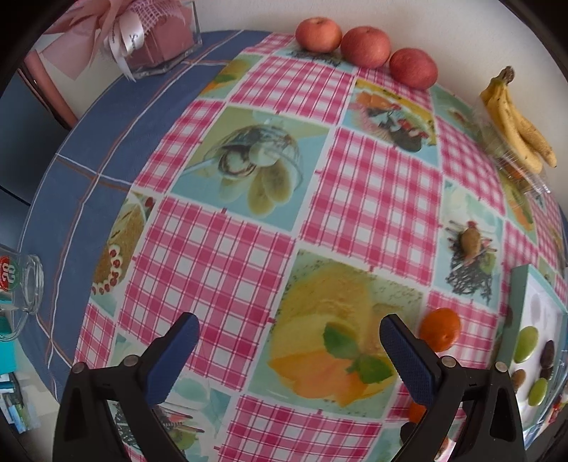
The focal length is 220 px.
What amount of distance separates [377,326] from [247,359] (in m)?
0.100

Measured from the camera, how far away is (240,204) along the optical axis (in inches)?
6.58

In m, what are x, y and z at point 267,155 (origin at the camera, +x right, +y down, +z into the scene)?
(-0.017, -0.083, 0.178)

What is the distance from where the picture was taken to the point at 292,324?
0.148 m

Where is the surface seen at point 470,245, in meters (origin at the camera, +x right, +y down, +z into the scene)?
(0.172, -0.005, 0.152)

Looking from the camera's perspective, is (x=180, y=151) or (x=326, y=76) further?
(x=326, y=76)

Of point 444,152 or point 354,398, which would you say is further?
point 444,152

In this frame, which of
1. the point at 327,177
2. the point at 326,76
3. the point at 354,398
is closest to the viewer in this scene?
the point at 354,398

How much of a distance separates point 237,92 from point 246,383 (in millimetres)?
286

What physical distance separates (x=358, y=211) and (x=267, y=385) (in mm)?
152

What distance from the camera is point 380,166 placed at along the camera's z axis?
0.589ft

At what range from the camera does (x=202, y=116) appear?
0.189 metres

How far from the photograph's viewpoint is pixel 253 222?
0.538 feet

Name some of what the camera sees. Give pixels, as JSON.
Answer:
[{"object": "glass mug", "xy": [25, 284]}, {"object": "glass vase", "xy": [160, 38]}]

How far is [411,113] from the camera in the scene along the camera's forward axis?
199mm

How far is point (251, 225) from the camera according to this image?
0.163 m

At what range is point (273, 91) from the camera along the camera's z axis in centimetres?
19.6

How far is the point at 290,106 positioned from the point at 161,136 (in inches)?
5.61
